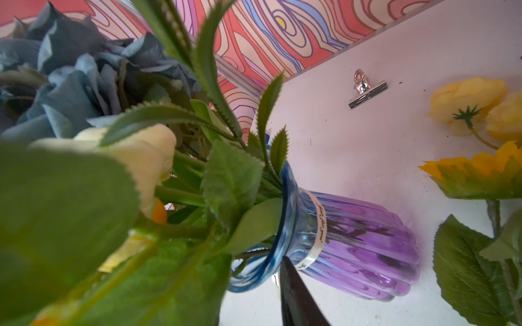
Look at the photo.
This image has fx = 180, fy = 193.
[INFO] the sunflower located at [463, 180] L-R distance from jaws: 7.6 inches right.
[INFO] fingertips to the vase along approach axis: 1.9 inches.
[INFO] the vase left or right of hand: Right.
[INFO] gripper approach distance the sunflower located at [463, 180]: 3.3 inches.
